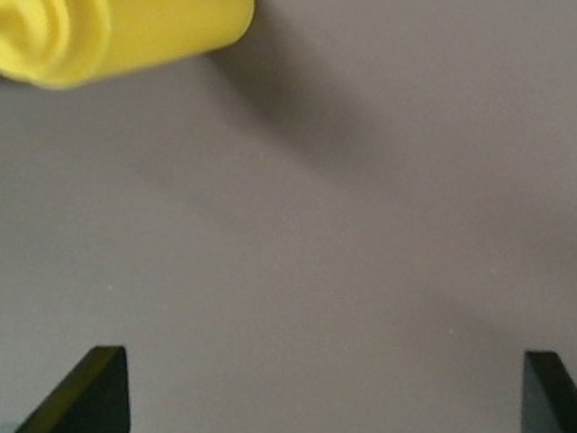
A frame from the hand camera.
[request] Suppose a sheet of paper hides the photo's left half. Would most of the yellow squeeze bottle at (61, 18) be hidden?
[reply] Yes
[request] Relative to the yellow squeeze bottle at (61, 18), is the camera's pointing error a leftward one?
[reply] No
